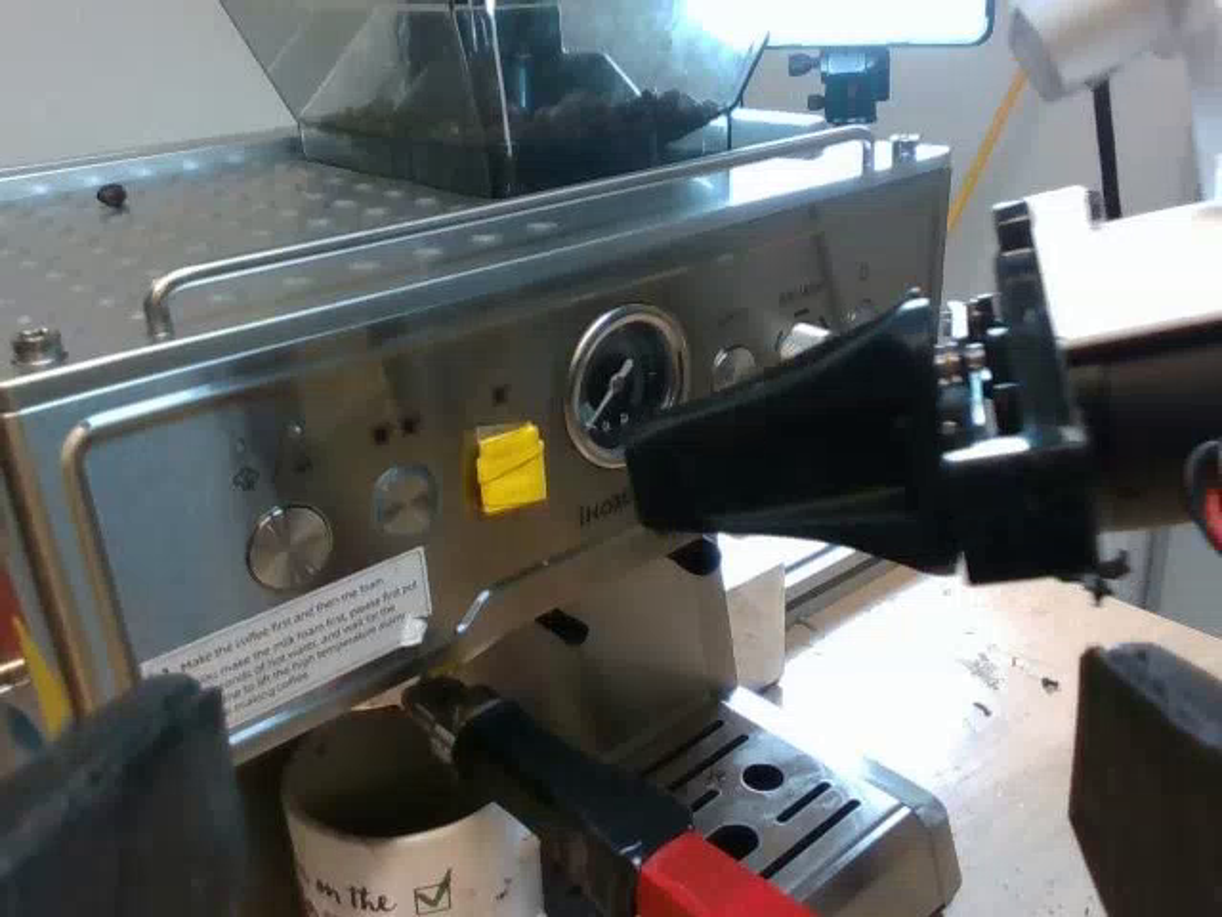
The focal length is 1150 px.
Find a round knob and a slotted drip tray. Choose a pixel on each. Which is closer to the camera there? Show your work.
Round knob: at (291, 545), depth ≈ 25.4 cm
Slotted drip tray: at (764, 767), depth ≈ 51.0 cm
Comparison: 25.4 < 51.0
Closer: round knob
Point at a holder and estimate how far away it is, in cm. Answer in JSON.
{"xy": [545, 767], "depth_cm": 29.9}
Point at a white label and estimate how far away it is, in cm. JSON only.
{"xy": [289, 640], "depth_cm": 26.1}
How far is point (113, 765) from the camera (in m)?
0.10
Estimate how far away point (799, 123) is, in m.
0.45
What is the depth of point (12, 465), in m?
0.21
